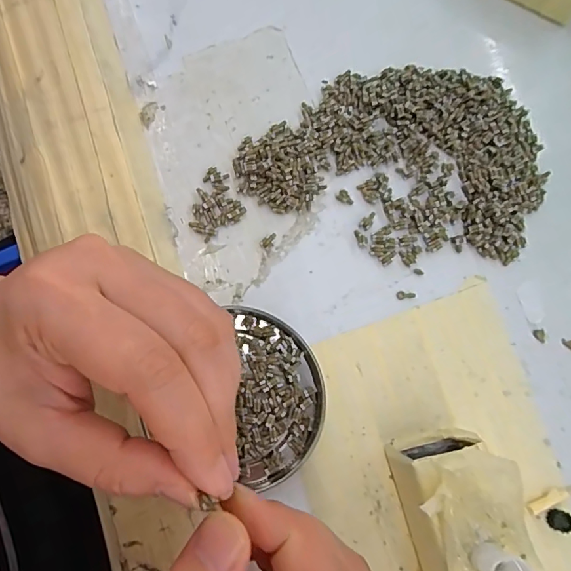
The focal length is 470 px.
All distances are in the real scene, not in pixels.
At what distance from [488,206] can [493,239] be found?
16 millimetres

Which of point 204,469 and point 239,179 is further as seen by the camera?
point 239,179

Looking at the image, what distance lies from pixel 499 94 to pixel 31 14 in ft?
0.794

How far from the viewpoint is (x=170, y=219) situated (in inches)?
8.84

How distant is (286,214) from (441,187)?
2.97 inches

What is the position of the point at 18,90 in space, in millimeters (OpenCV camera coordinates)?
(-136, -99, 222)

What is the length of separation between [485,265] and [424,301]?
0.034 metres

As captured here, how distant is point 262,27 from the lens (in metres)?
0.251

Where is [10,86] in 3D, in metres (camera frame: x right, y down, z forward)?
(-0.141, -0.102, 0.223)

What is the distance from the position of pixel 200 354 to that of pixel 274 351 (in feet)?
0.268

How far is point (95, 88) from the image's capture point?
227 mm

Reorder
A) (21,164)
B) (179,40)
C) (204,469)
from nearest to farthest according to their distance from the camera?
(204,469) < (21,164) < (179,40)

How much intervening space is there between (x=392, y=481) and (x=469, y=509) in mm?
37

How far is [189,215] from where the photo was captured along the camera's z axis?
22.4 centimetres

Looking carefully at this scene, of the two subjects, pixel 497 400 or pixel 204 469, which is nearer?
pixel 204 469

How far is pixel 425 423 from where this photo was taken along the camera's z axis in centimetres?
21.8

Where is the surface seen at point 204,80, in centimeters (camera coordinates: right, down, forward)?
(-4.3, -10.6, 24.0)

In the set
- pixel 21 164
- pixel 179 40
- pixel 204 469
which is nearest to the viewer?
pixel 204 469

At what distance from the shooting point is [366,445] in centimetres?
21.3

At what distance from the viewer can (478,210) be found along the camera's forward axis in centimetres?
23.5

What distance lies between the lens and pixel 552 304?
23.6 centimetres

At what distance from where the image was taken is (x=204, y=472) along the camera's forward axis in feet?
0.420
